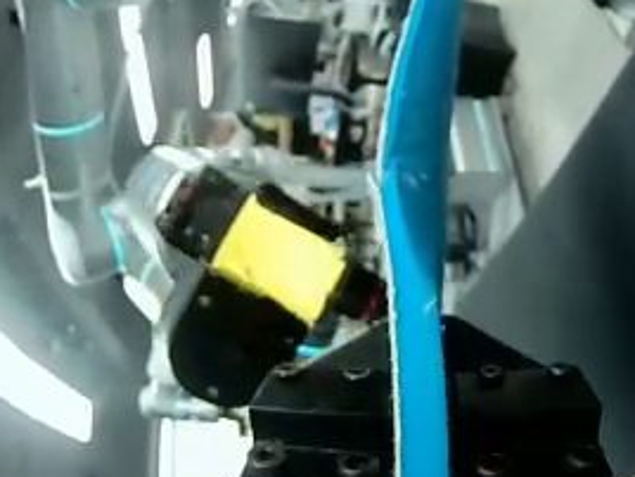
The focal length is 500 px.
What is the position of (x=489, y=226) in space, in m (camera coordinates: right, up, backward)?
(0.758, 0.043, -2.135)

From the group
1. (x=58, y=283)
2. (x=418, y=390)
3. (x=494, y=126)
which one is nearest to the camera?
(x=418, y=390)

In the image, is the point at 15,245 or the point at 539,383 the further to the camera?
the point at 15,245

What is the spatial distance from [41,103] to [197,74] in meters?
5.42

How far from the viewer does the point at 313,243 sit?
135 mm

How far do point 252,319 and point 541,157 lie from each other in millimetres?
1828

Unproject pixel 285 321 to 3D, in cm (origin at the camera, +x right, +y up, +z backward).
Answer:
(-1.6, -4.0, -24.3)

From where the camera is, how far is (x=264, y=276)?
13.8 cm

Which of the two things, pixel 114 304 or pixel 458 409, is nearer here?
pixel 458 409

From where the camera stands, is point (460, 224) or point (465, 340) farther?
point (460, 224)

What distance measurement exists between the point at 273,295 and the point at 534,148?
195.9cm

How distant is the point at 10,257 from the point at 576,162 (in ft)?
13.26

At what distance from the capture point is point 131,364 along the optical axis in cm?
577.8

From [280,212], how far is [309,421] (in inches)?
2.74

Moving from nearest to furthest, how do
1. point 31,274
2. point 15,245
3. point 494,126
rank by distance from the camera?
point 494,126 → point 15,245 → point 31,274

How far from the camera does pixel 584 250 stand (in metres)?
0.30

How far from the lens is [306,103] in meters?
2.48

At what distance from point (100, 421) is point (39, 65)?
559.6cm

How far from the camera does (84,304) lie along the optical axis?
15.653ft

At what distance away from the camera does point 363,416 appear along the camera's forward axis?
0.09m

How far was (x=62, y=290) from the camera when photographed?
4.31 metres

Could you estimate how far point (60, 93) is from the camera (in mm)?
534

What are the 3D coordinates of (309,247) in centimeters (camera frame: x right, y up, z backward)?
(-0.2, -0.3, -13.5)
